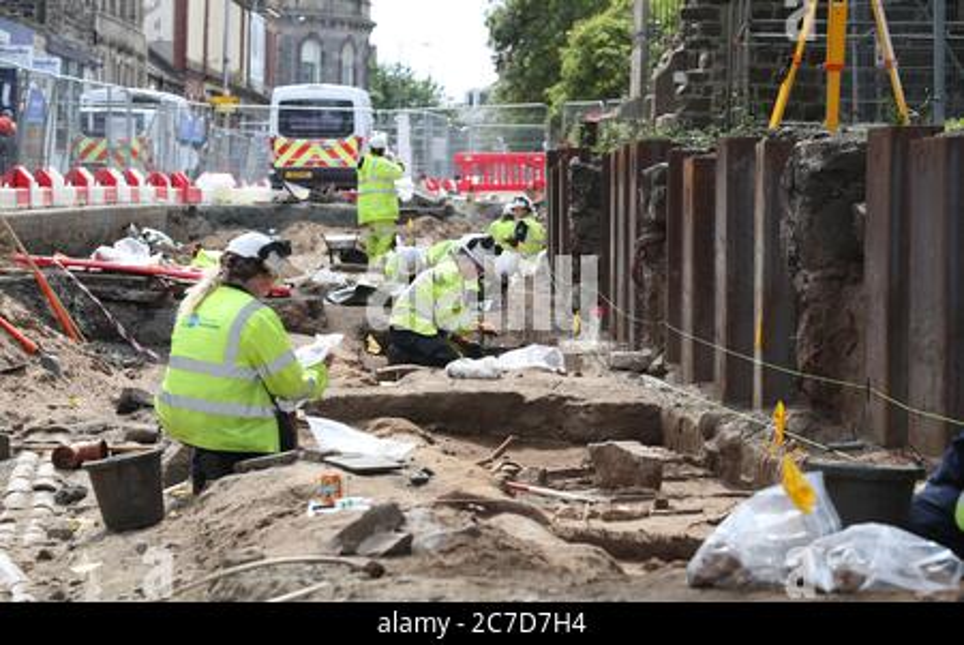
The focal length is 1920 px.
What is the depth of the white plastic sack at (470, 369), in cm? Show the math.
Endpoints: (445, 371), (499, 366)
Physical size ≈ 38.6 cm
Size in pixels = √((499 − 445)² + (371 − 366)²) = 54 px
Distance = focal length × physical size ÷ size in pixels = 1920 × 38.6 ÷ 54 = 1372.4 cm
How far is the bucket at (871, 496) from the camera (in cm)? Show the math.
Endpoints: (803, 465), (924, 473)
Physical size ≈ 37.6 cm
Size in pixels = √((924 − 803)² + (473 − 465)²) = 121 px
Distance = focal length × physical size ÷ size in pixels = 1920 × 37.6 ÷ 121 = 596.6 cm
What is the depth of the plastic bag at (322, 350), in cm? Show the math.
Endpoints: (299, 362), (343, 334)
Physical size ≈ 26.8 cm
Size in pixels = √((343 − 299)² + (362 − 334)²) = 52 px
Distance = focal length × physical size ÷ size in pixels = 1920 × 26.8 ÷ 52 = 989.5 cm
